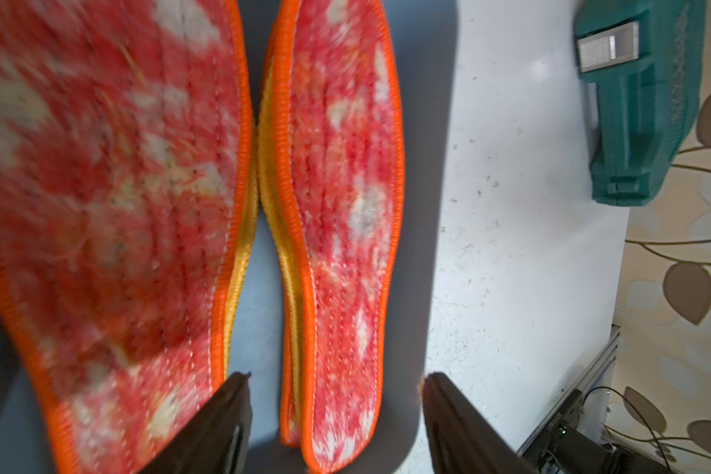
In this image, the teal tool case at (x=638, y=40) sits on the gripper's right.
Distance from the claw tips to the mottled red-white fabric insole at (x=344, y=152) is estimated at 9.1 centimeters.
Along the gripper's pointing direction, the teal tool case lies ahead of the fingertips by 22.8 centimeters.
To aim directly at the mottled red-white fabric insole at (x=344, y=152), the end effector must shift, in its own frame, up.
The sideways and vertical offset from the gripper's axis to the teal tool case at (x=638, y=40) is 27.4 centimeters right and 12.8 centimeters up.
